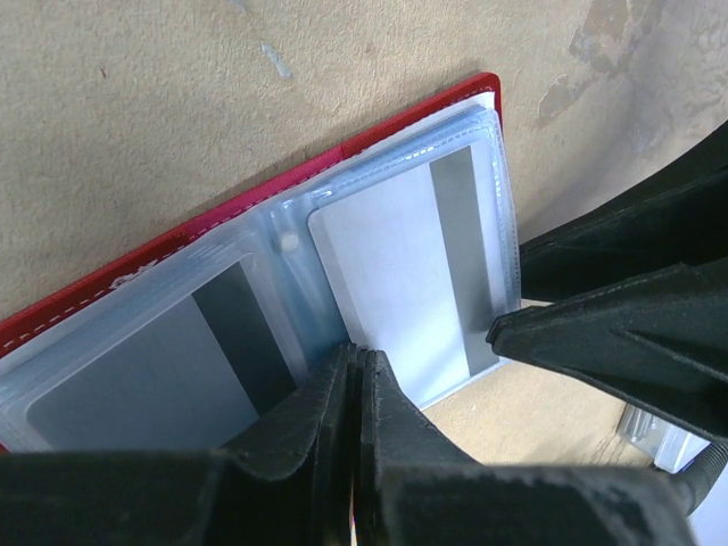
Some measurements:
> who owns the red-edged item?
can't tell from the photo
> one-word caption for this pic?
Cardholder
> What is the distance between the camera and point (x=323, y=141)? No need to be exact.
Approx. 5 inches
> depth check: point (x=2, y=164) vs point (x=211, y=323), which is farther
Point (x=211, y=323)
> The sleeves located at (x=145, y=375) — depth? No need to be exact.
Approx. 4 inches
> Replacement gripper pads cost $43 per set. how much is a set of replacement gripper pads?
A set costs $43.
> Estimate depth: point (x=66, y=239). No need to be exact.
Approx. 4 inches
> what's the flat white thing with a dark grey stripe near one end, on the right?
a card in a clear sleeve
